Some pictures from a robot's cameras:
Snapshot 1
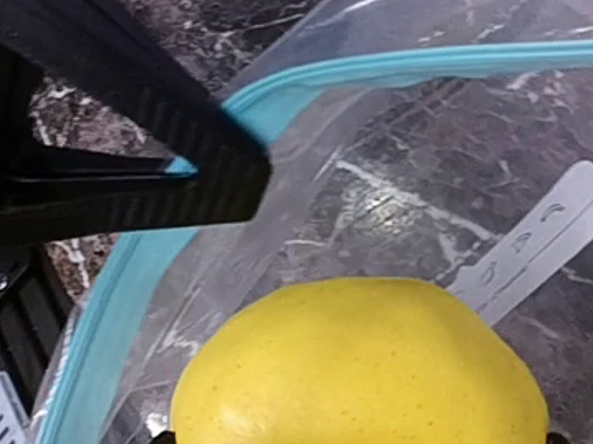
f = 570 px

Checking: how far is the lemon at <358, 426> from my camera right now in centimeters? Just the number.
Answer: 8.1
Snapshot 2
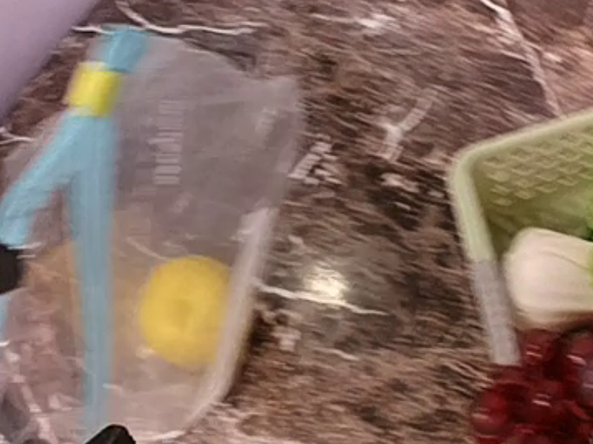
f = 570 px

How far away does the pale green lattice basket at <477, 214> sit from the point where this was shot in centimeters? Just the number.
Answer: 28.5
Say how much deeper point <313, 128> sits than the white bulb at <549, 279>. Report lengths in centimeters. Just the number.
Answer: 18.8
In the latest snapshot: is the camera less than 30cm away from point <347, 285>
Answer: no
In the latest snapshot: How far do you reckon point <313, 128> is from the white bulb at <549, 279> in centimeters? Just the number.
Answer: 24.3
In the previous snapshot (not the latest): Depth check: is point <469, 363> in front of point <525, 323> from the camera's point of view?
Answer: yes
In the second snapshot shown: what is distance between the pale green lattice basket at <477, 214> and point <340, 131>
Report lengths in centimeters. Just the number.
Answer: 18.0
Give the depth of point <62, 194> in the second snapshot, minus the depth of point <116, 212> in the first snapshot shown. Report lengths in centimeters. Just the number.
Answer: 8.1
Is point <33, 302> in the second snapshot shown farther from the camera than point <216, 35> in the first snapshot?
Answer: yes
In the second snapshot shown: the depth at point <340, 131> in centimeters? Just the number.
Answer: 44.1
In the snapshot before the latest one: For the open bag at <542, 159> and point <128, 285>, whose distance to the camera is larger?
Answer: open bag at <542, 159>
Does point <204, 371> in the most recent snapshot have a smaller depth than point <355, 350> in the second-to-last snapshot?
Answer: no
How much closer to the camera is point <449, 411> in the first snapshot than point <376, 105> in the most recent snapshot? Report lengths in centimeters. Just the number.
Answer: 35.8
